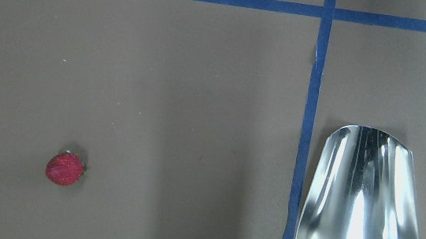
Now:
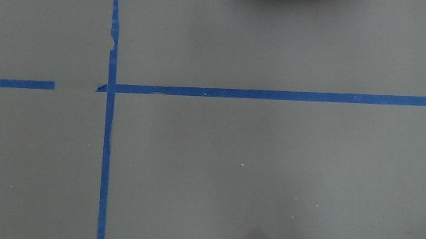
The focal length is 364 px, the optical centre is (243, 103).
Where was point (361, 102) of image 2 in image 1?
[200, 0]
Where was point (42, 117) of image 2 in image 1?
out of view
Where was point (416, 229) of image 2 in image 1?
[242, 149]
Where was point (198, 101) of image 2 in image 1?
out of view
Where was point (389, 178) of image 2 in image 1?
[220, 89]
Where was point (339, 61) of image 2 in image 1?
out of view
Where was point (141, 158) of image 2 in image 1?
out of view
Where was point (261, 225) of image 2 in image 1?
[78, 129]
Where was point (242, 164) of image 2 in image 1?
[65, 60]
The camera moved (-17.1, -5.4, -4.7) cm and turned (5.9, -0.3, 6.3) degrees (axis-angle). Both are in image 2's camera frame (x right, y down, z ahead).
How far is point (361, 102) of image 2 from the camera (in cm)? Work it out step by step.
Match in image 1: (200, 0)
Lens distortion: small
With the camera's turn undone = (200, 0) rotated by (-5.9, 0.3, -6.3) degrees = (194, 45)
Shift in x = 194 − 361 = -167 px
Pixels from centre = 194 − 243 = -49 px
Depth = (focal length × move right − pixels from centre × move ahead) ÷ shift = (364 × (-17.1) − (-49) × (-4.7)) ÷ (-167) = (-6224.4 − 230.3) ÷ (-167) = -6454.7 ÷ (-167) = 38.7 cm
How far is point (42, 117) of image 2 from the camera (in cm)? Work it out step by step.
Match in image 1: out of view, so can't triangulate
Estimated depth ≈ 43.4 cm
